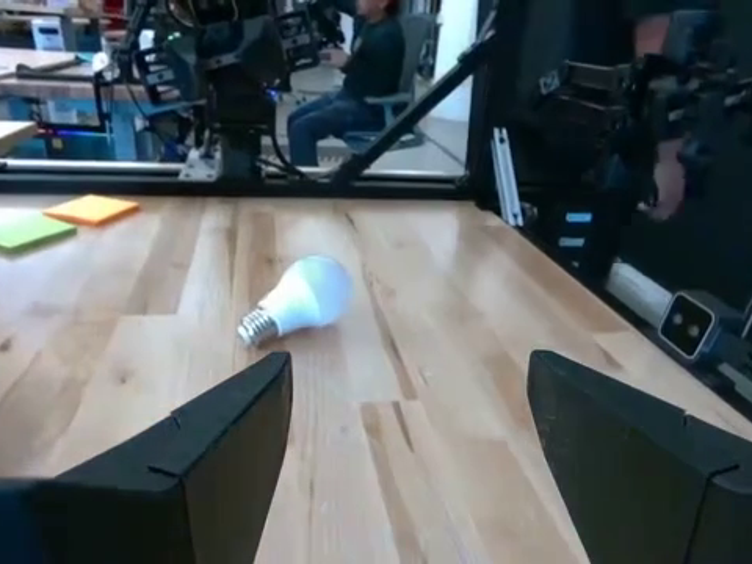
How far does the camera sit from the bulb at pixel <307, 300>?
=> About 38.6cm.
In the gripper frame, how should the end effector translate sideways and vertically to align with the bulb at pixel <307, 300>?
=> Left by 5.9cm, down by 8.7cm.
